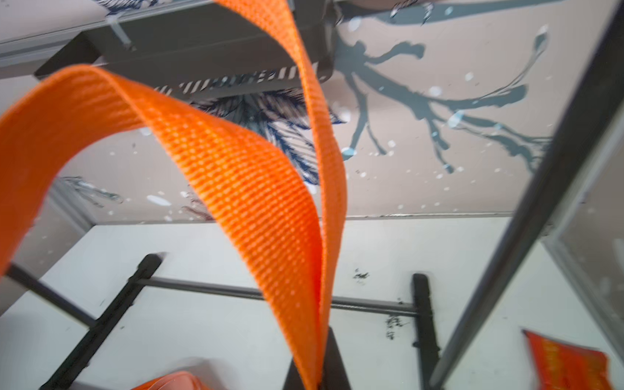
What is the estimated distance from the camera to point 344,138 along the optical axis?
0.51m

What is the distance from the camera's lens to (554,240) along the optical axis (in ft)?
1.63

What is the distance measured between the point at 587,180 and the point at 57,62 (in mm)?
871

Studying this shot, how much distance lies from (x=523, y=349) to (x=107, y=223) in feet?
3.37

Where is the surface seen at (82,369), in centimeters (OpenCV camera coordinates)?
(-39.3, 28.0, 42.6)

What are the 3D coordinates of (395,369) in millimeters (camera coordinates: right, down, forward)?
(120, 234, 350)

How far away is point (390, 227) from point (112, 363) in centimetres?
56.7

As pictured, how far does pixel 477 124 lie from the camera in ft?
1.47

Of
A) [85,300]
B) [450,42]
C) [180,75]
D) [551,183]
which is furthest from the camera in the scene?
[85,300]

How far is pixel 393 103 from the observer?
45.4cm

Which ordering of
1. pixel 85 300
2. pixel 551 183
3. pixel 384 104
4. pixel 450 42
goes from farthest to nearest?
1. pixel 85 300
2. pixel 384 104
3. pixel 450 42
4. pixel 551 183

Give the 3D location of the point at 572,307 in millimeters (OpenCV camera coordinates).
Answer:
(396, 161, 367)

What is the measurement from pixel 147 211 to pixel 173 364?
0.46m

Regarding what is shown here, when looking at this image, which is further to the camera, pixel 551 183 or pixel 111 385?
pixel 111 385

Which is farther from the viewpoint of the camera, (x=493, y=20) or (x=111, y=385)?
(x=111, y=385)

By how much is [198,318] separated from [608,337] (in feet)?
2.09

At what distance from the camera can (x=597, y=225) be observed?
41.5cm

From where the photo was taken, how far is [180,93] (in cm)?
33.0

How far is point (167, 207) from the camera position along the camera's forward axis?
2.307 ft

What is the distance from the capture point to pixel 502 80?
401mm

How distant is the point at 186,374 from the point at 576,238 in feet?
2.32

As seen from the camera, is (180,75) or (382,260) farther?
(382,260)

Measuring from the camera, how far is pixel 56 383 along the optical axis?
398mm
